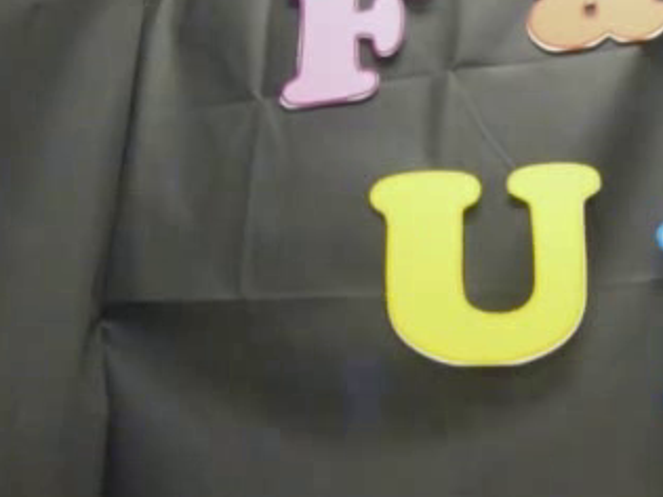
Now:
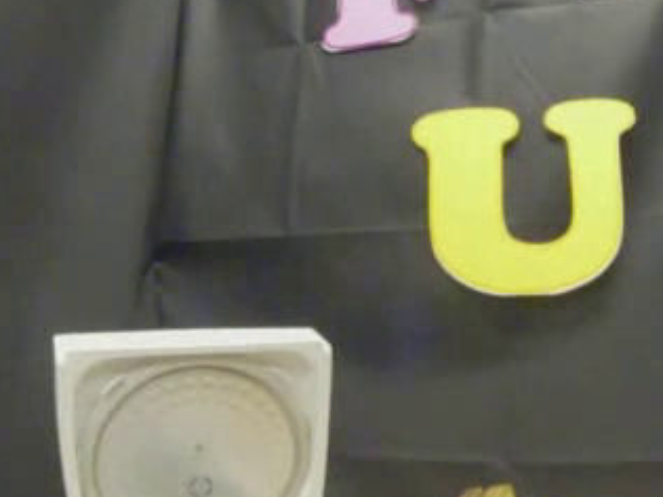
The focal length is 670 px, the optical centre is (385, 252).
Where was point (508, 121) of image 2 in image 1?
[469, 185]
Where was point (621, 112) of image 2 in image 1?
[587, 177]
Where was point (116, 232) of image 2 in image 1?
[63, 288]
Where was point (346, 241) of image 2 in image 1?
[300, 305]
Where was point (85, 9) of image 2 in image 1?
[42, 52]
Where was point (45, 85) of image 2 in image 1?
out of view
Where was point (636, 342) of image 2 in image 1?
[599, 412]
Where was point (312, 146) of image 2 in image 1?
[267, 203]
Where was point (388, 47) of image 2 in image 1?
[348, 105]
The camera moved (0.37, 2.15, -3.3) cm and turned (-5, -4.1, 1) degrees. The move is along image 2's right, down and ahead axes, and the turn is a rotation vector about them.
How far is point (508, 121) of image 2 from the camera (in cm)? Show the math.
Same point in image 1: (469, 185)
Lens distortion: too large to triangulate
Depth by eye ≈ 104.5 cm
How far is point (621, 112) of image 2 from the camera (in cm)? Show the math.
Same point in image 1: (587, 177)
Lens distortion: too large to triangulate
Depth by eye ≈ 97.3 cm
